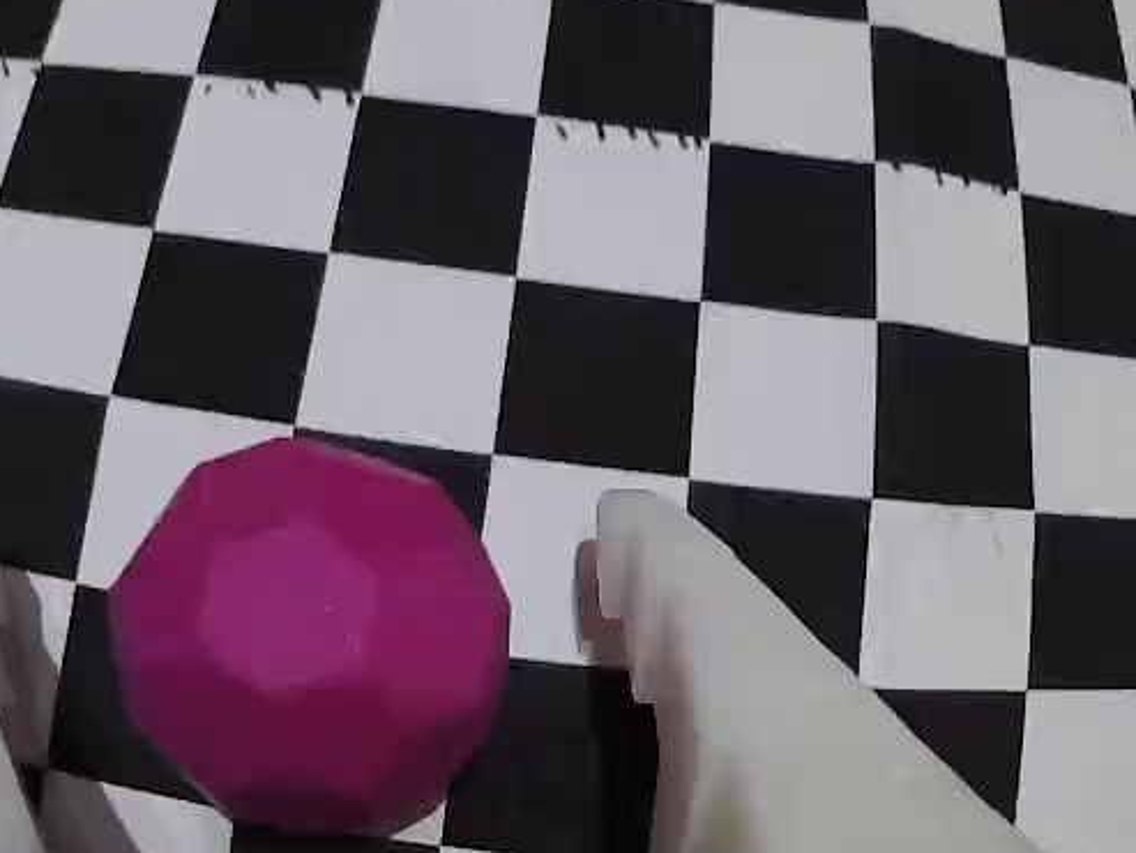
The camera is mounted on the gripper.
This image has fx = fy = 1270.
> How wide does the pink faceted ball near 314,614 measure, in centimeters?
That'd be about 3.1 cm.
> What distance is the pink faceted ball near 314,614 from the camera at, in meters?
About 0.089 m.
